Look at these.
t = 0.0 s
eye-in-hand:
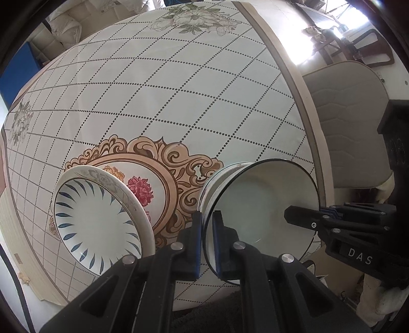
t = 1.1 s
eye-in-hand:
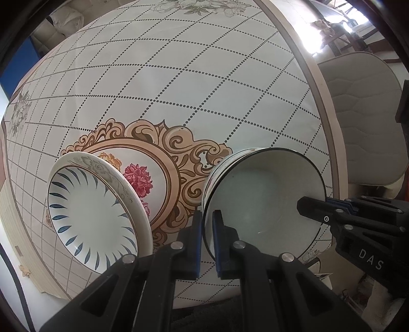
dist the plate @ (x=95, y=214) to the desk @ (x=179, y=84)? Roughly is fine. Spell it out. twenty-three centimetres
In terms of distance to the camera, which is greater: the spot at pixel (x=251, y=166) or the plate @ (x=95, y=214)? the plate @ (x=95, y=214)
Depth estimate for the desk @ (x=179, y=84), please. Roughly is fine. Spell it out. twenty centimetres
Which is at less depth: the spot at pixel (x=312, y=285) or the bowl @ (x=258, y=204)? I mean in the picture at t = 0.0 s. the spot at pixel (x=312, y=285)
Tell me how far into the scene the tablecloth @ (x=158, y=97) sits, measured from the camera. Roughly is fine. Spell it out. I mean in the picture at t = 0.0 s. twenty-two centimetres
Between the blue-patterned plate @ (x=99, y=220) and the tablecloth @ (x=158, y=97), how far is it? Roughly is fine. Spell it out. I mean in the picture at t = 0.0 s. twenty-two centimetres
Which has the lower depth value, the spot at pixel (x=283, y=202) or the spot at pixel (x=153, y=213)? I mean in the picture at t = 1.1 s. the spot at pixel (x=283, y=202)
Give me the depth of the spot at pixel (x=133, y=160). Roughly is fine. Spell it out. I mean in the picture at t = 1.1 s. twenty centimetres
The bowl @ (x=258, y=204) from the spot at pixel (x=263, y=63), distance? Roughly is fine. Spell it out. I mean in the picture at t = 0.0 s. twenty-seven centimetres
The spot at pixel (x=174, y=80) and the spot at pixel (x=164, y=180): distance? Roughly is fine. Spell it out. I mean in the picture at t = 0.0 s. seventeen centimetres
